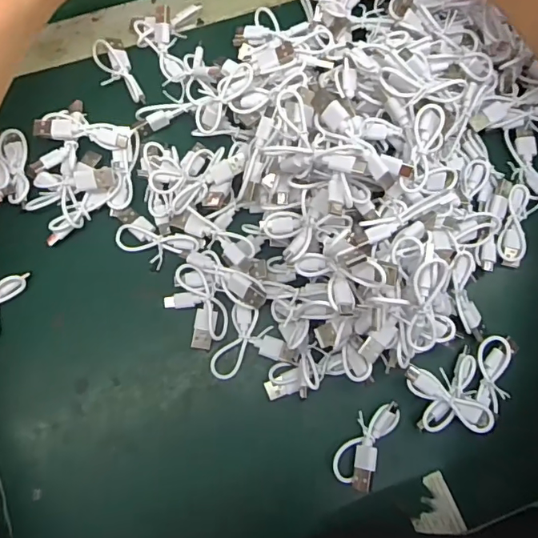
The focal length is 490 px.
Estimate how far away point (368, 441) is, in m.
0.300
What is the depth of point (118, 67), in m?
0.360
